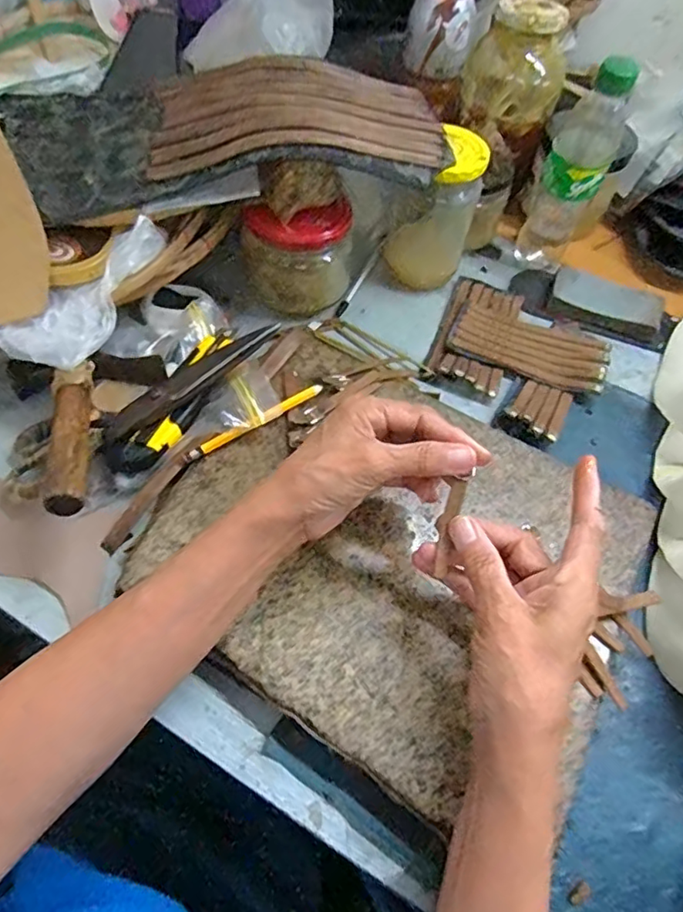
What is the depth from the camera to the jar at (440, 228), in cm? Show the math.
Opposite edges: (480, 136), (406, 289)
True size across the line of sight ~ 16.0 cm
Size in the image = sqrt((480 - 406)**2 + (289 - 136)**2) = 170 px
Focal length ~ 570 px
Distance = focal length * true size / size in the image = 570 * 16.0 / 170 = 53.6 cm
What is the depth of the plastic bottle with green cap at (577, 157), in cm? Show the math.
Opposite edges: (631, 58), (526, 258)
True size across the line of sight ~ 21.3 cm
Size in the image = sqrt((631 - 526)**2 + (258 - 58)**2) = 226 px
Distance = focal length * true size / size in the image = 570 * 21.3 / 226 = 53.7 cm
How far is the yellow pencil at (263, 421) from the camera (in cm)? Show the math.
Opposite edges: (184, 460), (322, 387)
True size across the line of sight ~ 11.9 cm
Size in the image = sqrt((322 - 184)**2 + (460 - 387)**2) = 156 px
Distance = focal length * true size / size in the image = 570 * 11.9 / 156 = 43.5 cm
